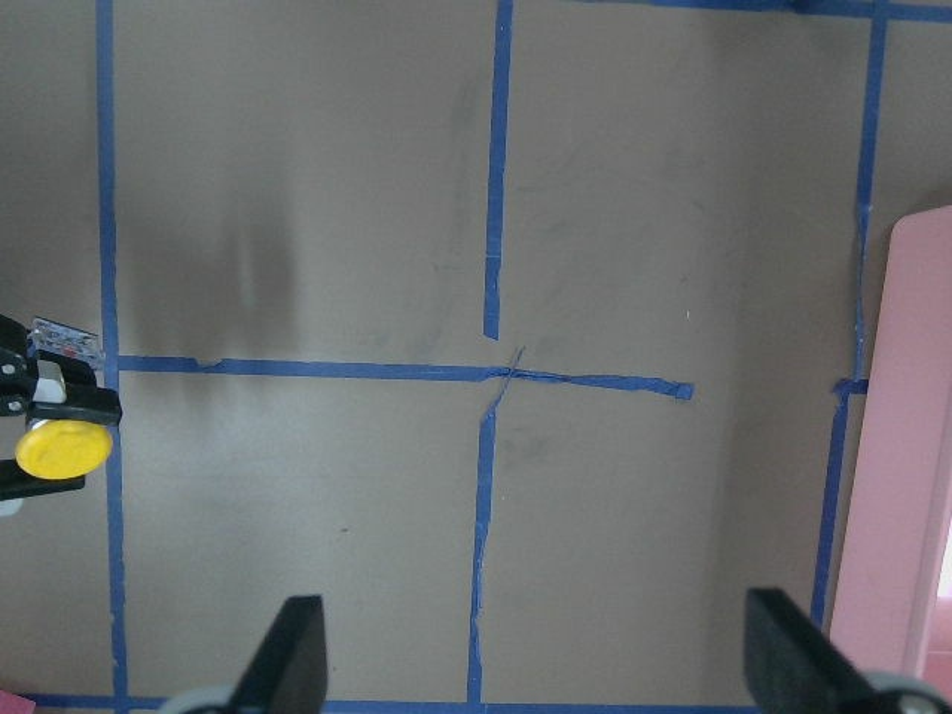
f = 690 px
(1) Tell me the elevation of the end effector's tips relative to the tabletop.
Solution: 29.5 cm
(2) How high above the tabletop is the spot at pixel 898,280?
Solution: 1.7 cm
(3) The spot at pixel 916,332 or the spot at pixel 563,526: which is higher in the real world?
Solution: the spot at pixel 916,332
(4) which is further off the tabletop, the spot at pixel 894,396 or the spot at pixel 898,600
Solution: the spot at pixel 898,600
